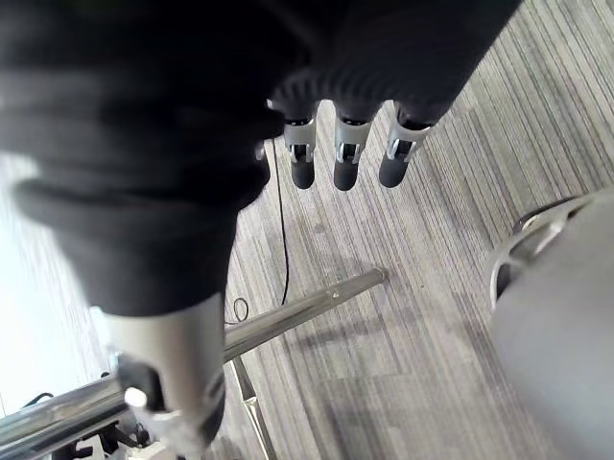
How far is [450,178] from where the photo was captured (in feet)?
1.736

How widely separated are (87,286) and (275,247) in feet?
2.425

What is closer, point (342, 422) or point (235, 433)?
point (342, 422)

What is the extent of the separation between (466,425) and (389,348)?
0.191 meters

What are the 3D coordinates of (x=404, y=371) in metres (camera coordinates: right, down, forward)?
(0.225, 0.277, 0.621)

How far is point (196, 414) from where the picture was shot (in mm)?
81

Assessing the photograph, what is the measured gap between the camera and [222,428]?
1.020 m

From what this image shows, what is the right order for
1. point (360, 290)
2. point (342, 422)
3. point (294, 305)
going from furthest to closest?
point (342, 422)
point (360, 290)
point (294, 305)

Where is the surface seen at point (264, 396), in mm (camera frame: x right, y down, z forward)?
(-106, 469, 883)

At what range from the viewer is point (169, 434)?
0.268 ft

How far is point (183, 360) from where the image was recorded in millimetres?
72

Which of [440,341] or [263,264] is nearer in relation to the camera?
[440,341]

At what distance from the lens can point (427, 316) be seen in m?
0.582

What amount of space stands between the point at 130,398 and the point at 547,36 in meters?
0.649

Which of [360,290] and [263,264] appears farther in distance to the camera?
[263,264]

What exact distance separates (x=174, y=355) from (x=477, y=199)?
565mm

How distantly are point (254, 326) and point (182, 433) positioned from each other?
28.1 cm

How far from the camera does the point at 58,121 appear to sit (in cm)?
4.4

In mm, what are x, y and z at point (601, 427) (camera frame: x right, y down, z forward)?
(136, 84, 125)

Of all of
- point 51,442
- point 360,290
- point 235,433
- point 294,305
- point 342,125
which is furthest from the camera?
point 235,433

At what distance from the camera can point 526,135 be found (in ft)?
1.502

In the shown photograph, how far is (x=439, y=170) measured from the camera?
53.8 cm

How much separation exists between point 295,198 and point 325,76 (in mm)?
674
